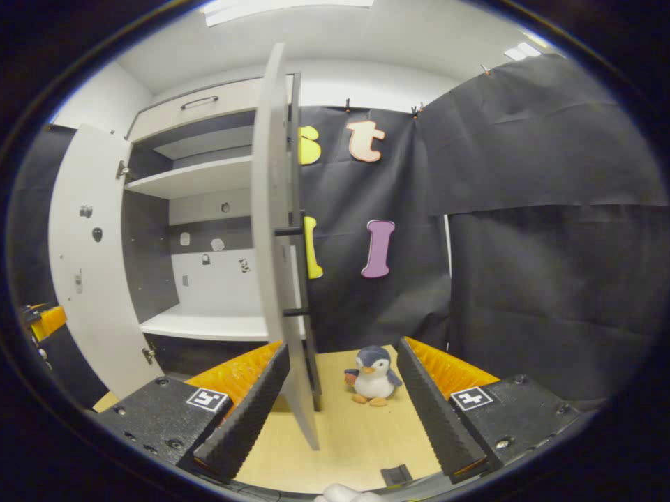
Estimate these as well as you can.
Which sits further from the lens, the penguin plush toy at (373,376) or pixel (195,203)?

pixel (195,203)

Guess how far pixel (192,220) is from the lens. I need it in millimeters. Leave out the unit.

646

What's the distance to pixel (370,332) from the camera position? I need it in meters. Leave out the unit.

1.03

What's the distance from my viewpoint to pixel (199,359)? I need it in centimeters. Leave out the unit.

60

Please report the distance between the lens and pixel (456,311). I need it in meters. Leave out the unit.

0.89

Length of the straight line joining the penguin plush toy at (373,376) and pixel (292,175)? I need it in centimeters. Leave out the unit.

62

